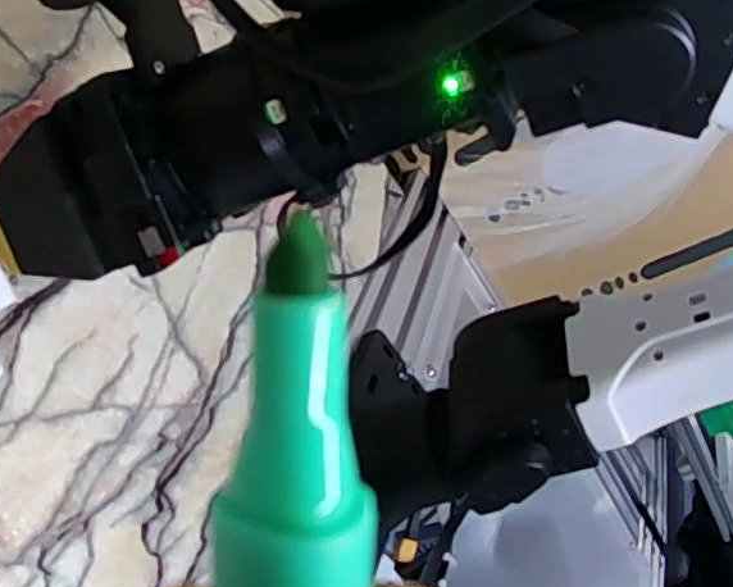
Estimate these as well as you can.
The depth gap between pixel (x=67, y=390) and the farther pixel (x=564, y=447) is 2.4 inches.
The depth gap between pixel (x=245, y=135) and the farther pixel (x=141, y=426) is 3.7 inches.
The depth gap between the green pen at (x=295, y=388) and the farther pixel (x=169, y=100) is 8.0 inches.
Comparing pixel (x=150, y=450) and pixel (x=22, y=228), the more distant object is pixel (x=150, y=450).
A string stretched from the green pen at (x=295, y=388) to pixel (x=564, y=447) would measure 13.6 inches.
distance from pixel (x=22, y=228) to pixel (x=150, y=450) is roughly 4.8 inches
